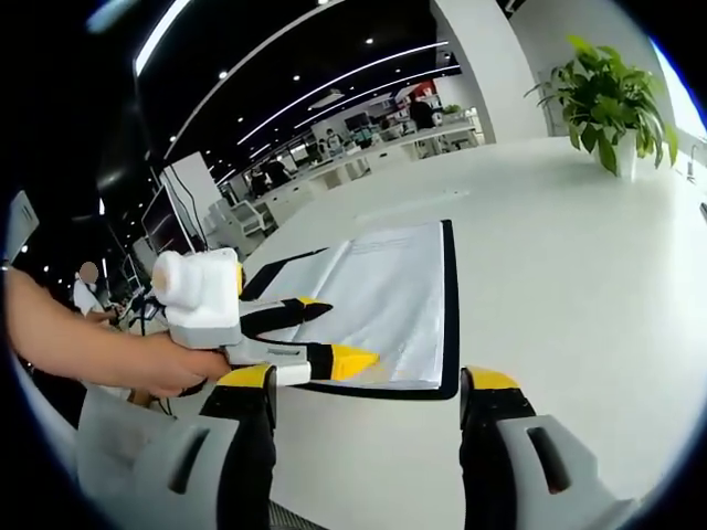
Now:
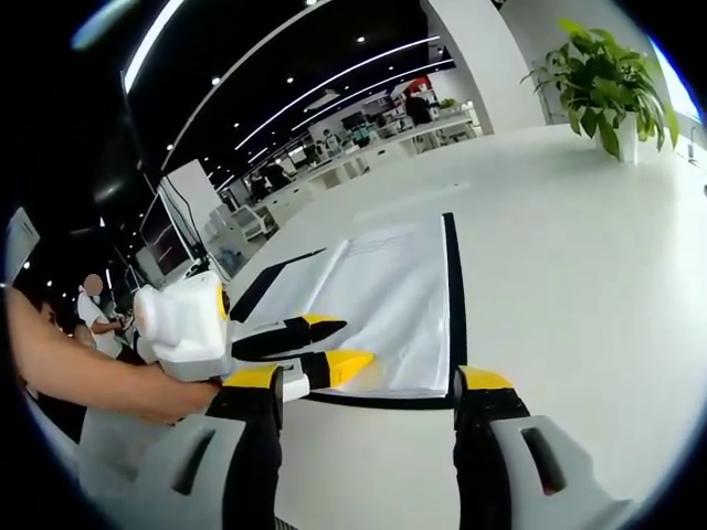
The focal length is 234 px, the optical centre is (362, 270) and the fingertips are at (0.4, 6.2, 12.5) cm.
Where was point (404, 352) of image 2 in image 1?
[402, 348]
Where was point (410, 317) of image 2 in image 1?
[408, 316]
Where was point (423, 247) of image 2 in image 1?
[422, 251]
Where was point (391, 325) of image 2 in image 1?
[391, 322]
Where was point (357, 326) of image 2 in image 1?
[358, 323]
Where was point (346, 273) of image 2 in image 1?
[347, 272]
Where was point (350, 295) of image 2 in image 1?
[351, 293]
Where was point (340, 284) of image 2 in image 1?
[341, 283]
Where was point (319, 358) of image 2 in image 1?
[324, 349]
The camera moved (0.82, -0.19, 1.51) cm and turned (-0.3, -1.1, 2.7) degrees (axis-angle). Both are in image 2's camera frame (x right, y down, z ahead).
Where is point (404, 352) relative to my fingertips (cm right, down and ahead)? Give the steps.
In image 1: (402, 348)
Lens distortion: small
With the camera's turn undone = (402, 348) rotated by (0.3, 1.1, -2.7) degrees = (410, 345)
Disparity in y = 345 - 352 = -7 px, too small to triangulate
Estimated depth ≈ 18.8 cm
Right of the camera ≈ 3.5 cm
Down from the camera ≈ 7.0 cm
Offset = (right, down, depth) - fingertips = (3.5, 7.0, 18.8) - (0.4, 6.2, 12.5) = (3.1, 0.8, 6.3) cm
Between the fingers? no
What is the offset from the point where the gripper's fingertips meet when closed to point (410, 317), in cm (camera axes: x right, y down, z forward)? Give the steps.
In image 1: (408, 316)
Lens distortion: small
With the camera's turn undone = (408, 316) rotated by (0.3, 1.1, -2.7) degrees = (415, 313)
Disparity in x = 415 - 410 = 5 px, too small to triangulate
Estimated depth ≈ 22.0 cm
Right of the camera ≈ 4.6 cm
Down from the camera ≈ 4.6 cm
Offset = (right, down, depth) - fingertips = (4.6, 4.6, 22.0) - (0.4, 6.2, 12.5) = (4.2, -1.6, 9.5) cm
Between the fingers? no
